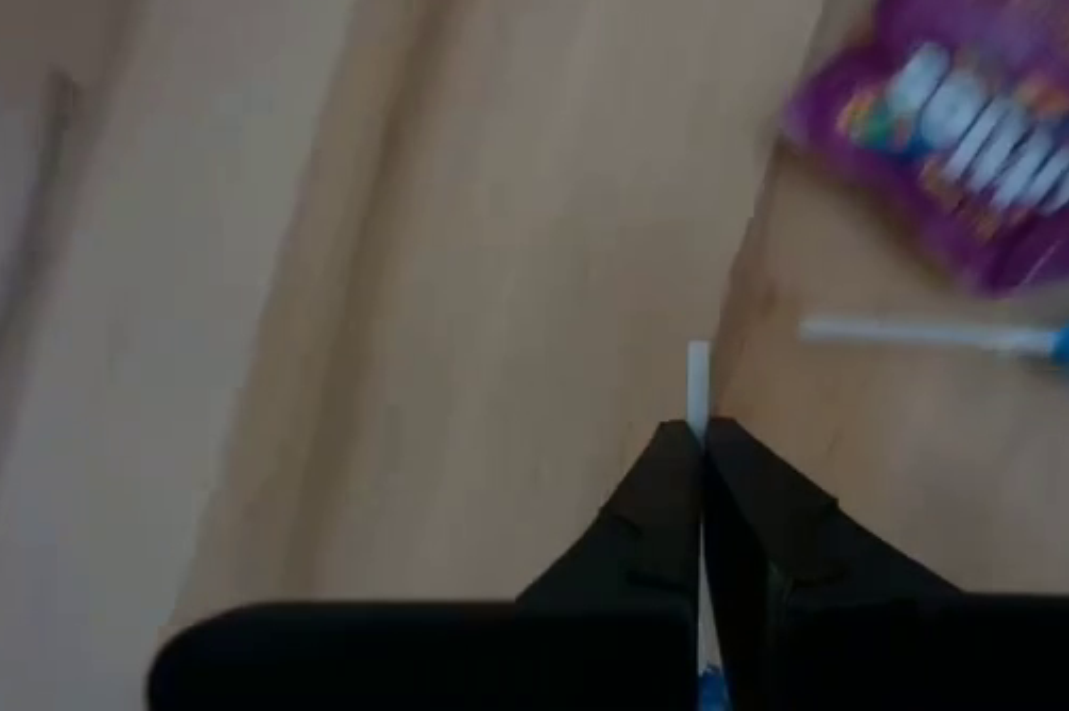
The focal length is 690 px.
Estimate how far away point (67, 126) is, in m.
0.141
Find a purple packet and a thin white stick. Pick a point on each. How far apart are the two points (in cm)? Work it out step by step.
Purple packet: pixel (1012, 107), depth: about 13.5 cm
Thin white stick: pixel (1008, 339), depth: about 14.5 cm
Difference across the image: about 4.6 cm
Depth difference = 14.5 - 13.5 = 1.0 cm
Straight-line distance = sqrt(difference across the image^2 + depth difference^2) = sqrt(4.6^2 + 1.0^2) = 4.7 cm
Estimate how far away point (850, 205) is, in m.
0.147
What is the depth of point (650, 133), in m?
0.144
